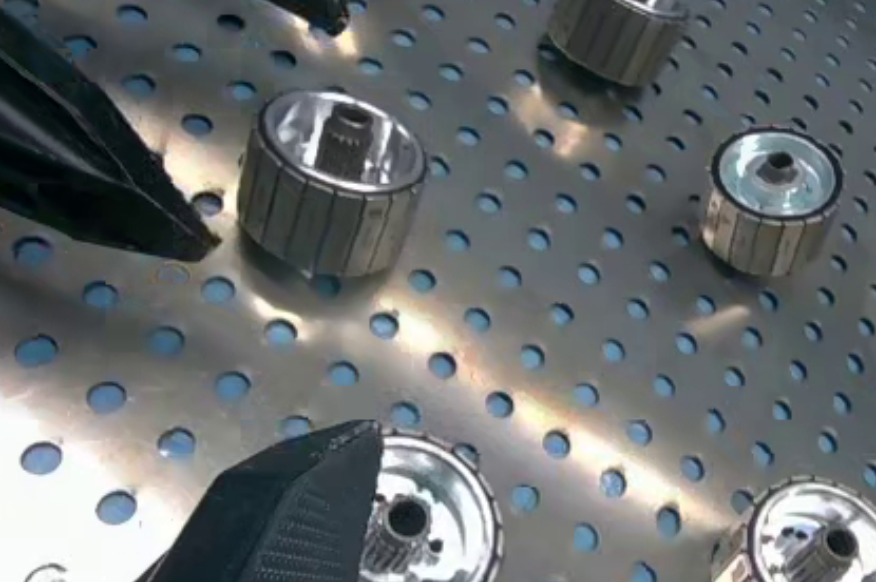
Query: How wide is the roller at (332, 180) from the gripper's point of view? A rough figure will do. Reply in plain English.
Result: About 0.04 meters across.
